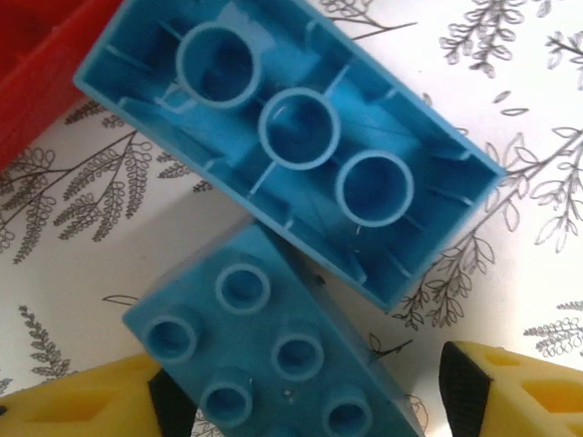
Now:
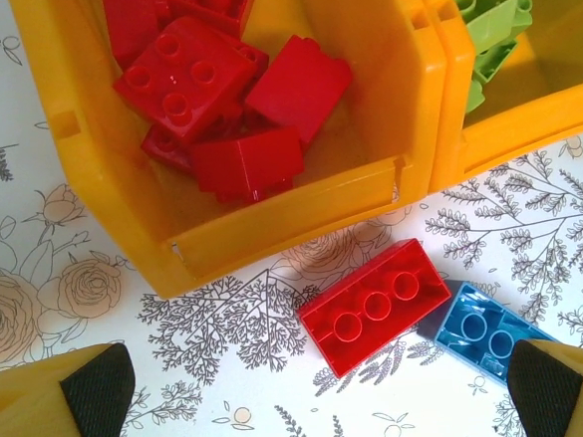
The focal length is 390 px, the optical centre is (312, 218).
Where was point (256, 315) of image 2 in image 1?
out of view
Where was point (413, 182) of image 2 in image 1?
out of view
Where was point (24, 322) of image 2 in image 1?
out of view
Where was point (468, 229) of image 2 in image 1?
out of view
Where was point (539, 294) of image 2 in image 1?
out of view
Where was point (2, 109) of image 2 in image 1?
out of view
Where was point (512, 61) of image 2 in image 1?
out of view
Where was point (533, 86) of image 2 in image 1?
out of view
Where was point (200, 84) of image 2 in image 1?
out of view
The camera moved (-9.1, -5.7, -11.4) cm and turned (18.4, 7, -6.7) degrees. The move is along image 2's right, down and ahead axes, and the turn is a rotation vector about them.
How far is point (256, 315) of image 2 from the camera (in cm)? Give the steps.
Match in image 1: out of view, so can't triangulate
Depth by eye ≈ 18.4 cm
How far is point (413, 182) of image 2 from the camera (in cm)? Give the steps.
Match in image 1: out of view, so can't triangulate
Depth by eye ≈ 16.0 cm
